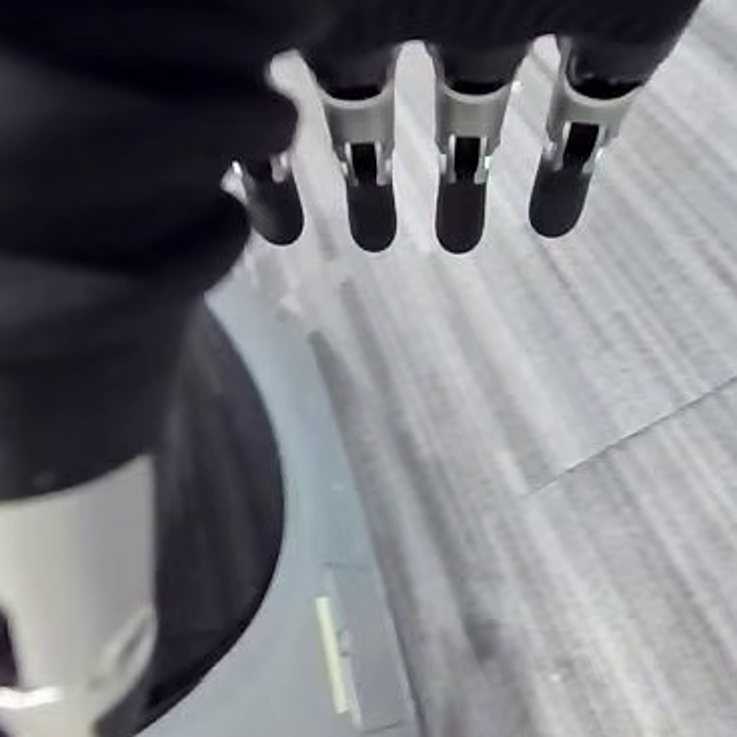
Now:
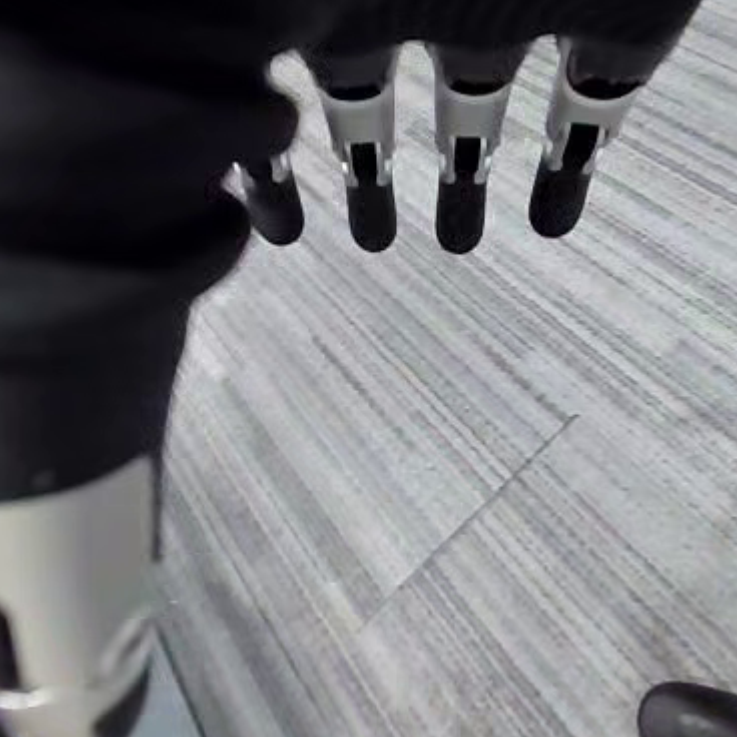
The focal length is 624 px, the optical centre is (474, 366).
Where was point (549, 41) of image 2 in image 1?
on the gripper
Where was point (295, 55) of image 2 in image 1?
on the gripper
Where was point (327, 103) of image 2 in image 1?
on the gripper
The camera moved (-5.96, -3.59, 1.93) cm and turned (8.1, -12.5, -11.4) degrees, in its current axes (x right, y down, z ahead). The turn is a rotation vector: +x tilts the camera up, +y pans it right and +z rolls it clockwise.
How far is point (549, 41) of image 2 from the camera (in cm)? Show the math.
In image 1: it moves with the camera, so can't triangulate
Depth by eye: about 7.7 cm
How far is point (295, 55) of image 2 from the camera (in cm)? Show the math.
In image 1: it moves with the camera, so can't triangulate
Depth by eye: about 8.8 cm
